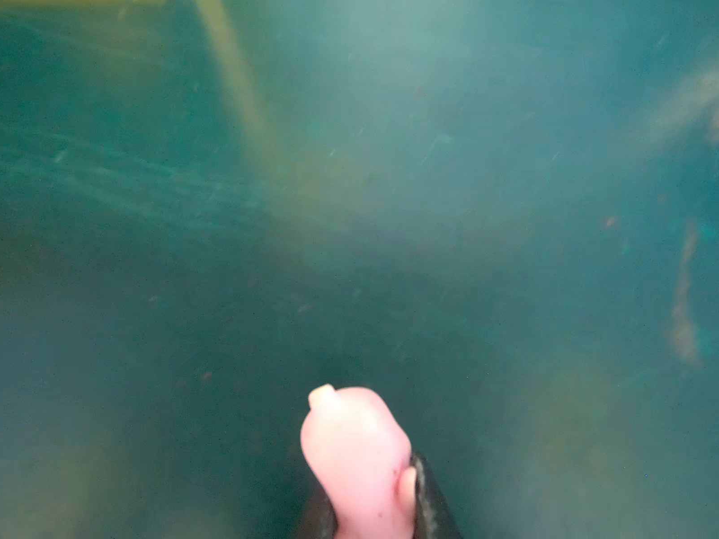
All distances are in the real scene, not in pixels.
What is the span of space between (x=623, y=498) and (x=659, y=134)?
0.14 meters

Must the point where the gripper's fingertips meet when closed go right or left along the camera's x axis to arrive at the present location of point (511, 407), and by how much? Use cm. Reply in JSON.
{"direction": "right", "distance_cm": 4.8}

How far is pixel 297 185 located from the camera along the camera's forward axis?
0.12m

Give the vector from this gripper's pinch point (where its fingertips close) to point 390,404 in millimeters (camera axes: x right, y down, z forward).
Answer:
(6, -15, 6)

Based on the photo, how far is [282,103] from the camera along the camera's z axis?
12.6 centimetres

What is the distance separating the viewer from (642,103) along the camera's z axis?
13.5 cm

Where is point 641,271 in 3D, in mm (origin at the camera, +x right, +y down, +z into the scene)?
(111, 1, 114)

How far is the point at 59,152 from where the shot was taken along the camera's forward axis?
4.56 inches

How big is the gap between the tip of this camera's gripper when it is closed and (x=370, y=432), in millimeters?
21

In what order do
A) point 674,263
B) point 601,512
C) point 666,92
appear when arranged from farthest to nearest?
point 666,92 > point 674,263 > point 601,512

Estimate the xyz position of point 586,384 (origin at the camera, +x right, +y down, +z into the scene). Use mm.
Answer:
(81, 39, 102)

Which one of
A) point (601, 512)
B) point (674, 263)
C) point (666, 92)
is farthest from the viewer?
point (666, 92)

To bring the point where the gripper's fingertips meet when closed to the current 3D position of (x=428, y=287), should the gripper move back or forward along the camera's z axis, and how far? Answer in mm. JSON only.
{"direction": "forward", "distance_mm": 18}

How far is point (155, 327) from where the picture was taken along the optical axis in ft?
0.33

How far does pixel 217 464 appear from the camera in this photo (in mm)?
91

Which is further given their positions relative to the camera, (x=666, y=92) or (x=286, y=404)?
(x=666, y=92)

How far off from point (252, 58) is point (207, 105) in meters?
0.03

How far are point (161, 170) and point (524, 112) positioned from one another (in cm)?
14.6

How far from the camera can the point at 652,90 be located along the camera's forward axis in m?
0.14

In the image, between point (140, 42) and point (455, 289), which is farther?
point (140, 42)

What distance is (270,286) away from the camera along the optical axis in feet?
0.35

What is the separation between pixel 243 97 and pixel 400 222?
0.08 metres

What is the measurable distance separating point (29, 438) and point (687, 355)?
22.4 centimetres

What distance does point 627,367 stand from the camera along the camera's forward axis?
4.10 inches

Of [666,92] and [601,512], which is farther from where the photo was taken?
[666,92]

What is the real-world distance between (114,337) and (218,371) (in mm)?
35

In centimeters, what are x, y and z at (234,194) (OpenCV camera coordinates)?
(-4.5, -2.5, 11.5)
